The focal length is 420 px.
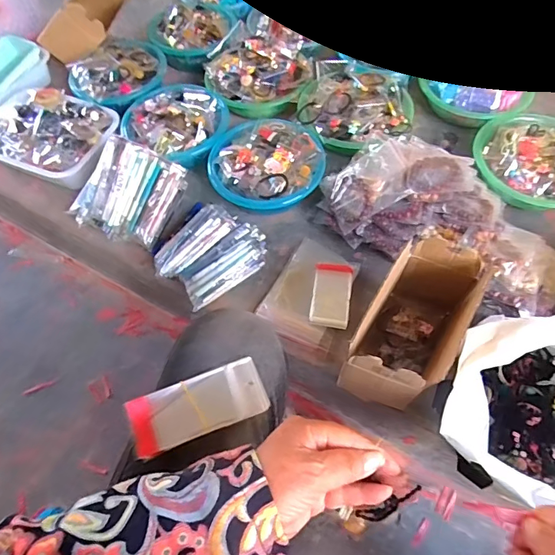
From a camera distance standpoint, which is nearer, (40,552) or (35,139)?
(40,552)

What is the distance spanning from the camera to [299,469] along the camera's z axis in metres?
0.274

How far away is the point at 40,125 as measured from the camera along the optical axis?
2.876 feet

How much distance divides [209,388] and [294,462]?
14.0 cm

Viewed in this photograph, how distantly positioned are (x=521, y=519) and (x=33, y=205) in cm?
99.7

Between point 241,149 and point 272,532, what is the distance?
2.229 ft

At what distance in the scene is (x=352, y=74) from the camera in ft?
3.008

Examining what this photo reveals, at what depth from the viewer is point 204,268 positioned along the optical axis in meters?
0.746

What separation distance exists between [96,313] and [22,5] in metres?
0.806

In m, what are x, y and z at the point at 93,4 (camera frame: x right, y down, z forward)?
(-0.412, -0.613, 0.952)

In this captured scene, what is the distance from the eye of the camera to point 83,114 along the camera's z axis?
89.6 cm

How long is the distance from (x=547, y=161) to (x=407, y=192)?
31.5 centimetres

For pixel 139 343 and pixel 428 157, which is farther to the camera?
pixel 139 343

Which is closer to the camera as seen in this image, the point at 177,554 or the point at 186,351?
the point at 177,554

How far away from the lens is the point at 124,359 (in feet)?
3.001

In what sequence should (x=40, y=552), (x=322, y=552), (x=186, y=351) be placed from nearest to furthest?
(x=40, y=552) → (x=186, y=351) → (x=322, y=552)

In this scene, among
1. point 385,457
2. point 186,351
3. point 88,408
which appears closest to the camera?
point 385,457

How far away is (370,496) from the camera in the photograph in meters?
0.309

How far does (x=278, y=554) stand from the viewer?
0.882ft

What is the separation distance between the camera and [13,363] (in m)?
0.929

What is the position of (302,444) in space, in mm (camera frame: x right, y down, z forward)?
(17, 115, 292)

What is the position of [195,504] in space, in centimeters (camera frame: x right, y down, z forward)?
(-5.2, 14.3, 26.8)

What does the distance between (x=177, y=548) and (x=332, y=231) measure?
25.43 inches
